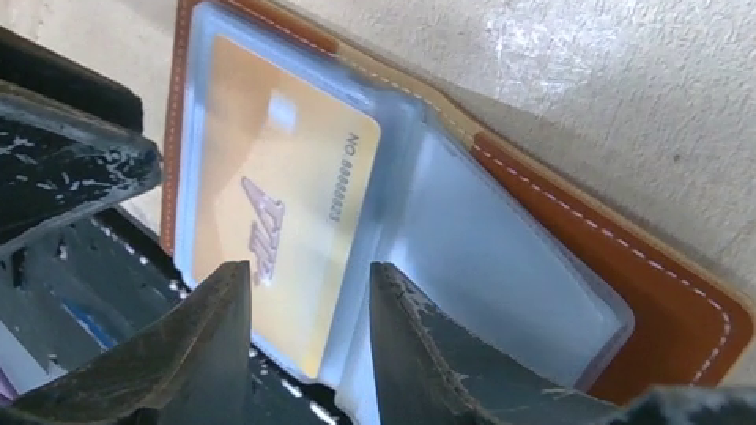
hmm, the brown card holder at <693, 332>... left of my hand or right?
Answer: right
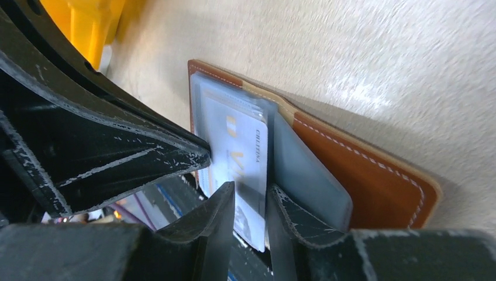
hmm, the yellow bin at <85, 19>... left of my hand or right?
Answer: left
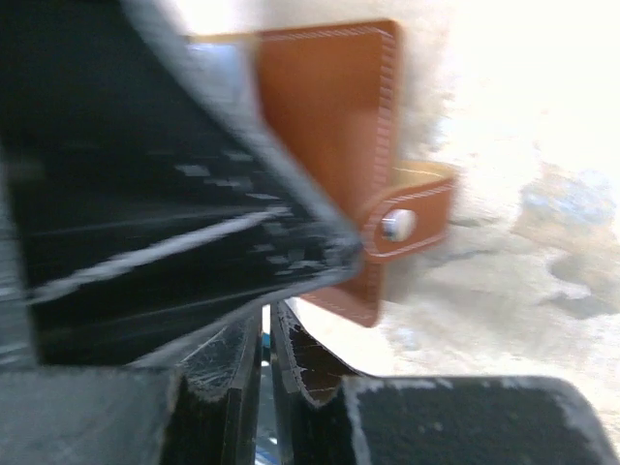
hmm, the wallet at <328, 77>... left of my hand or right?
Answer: right
